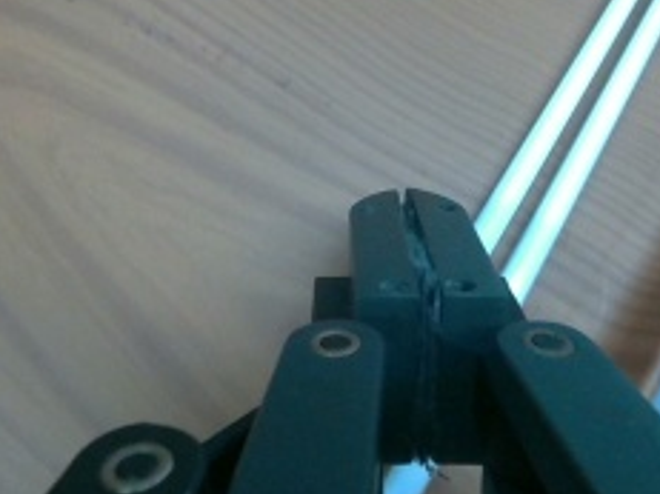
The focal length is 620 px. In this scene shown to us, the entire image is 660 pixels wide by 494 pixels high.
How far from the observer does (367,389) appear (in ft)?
0.21

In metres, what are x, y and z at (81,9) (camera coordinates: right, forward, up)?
(-0.051, 0.126, 0.049)

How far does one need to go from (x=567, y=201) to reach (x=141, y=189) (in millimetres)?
81

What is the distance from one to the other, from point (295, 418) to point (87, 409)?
2.61 inches

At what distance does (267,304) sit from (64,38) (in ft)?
0.23

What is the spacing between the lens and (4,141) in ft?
0.40

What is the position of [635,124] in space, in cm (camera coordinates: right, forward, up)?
(6.1, 12.1, 2.5)

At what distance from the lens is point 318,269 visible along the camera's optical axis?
116 millimetres

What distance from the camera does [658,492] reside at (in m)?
0.05

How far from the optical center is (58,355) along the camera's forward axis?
11.4cm

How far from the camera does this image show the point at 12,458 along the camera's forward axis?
0.364 ft

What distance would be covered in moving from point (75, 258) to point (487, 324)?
7.8 cm

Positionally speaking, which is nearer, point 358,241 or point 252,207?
point 358,241

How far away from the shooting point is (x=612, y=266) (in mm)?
116

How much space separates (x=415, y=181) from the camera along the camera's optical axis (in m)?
0.12

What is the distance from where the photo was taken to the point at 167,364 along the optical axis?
113mm

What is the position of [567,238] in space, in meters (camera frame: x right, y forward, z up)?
(0.045, 0.117, 0.002)

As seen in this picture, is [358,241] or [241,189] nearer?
[358,241]

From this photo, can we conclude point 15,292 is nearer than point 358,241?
No

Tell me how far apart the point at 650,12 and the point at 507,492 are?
0.336 feet

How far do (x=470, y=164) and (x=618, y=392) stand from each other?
0.07 m
